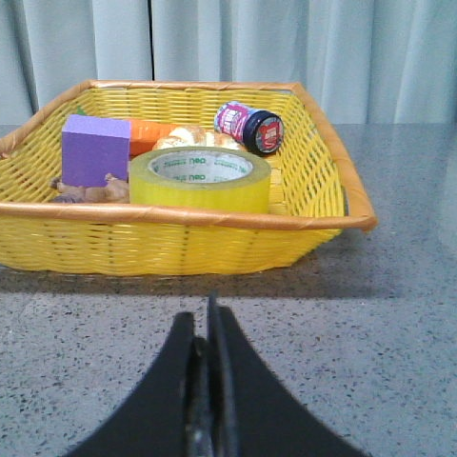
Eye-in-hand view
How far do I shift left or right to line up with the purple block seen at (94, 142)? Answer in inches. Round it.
Left 4in.
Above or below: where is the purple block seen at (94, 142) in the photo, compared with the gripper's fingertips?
Above.
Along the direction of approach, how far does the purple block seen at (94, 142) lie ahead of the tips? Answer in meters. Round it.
0.32m.
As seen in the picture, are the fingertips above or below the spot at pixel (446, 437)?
Above.
